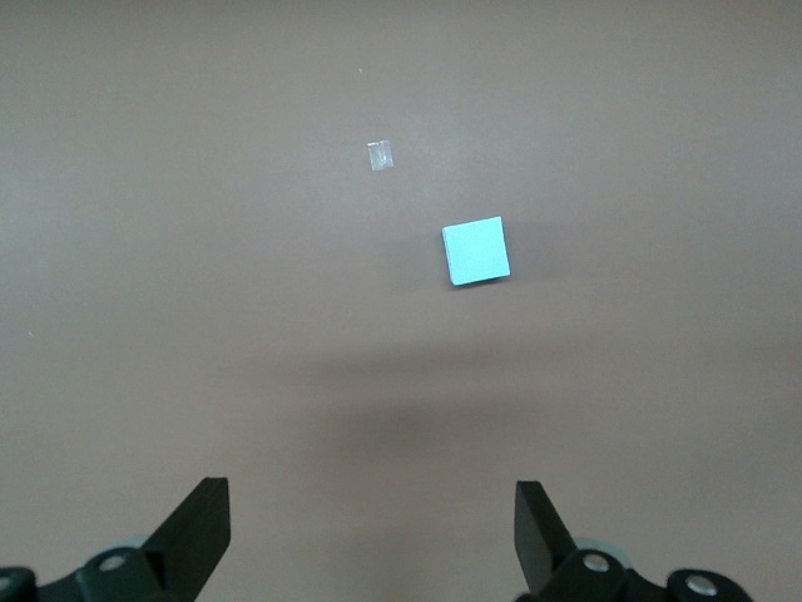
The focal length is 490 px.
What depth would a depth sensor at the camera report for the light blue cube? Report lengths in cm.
Around 53.1 centimeters.
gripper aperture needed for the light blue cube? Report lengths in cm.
Around 6.4 centimeters.
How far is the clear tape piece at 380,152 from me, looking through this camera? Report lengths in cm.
Around 53.8 centimeters.
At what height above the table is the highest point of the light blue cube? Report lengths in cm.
Around 1.9 centimeters.
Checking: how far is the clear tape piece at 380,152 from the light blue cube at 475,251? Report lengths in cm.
Around 15.2 centimeters.
